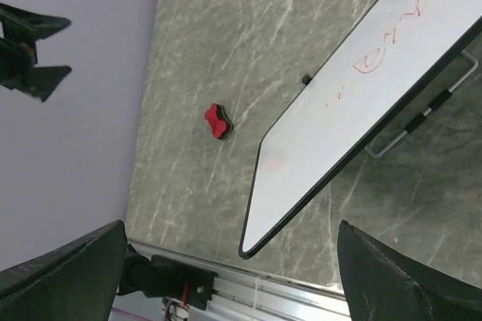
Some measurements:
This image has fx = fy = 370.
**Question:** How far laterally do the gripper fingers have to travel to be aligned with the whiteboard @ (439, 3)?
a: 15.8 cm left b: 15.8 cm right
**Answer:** b

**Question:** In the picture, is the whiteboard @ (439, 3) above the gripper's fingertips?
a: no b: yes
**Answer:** b

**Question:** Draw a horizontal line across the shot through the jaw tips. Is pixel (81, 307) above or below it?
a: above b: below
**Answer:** b

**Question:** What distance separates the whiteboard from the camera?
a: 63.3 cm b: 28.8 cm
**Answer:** b

